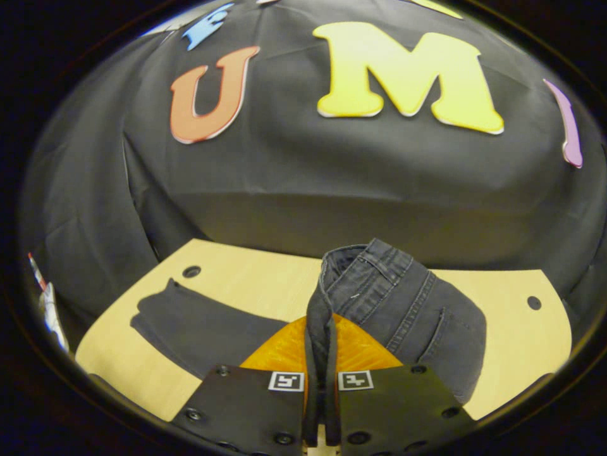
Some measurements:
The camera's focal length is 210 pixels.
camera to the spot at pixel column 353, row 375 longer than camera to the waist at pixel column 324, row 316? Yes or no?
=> No
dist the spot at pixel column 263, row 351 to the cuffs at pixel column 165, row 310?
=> 367 millimeters
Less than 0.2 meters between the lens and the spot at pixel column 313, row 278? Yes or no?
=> No
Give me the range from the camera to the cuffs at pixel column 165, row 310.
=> 312 millimeters
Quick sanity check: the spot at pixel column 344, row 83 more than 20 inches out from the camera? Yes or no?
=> No
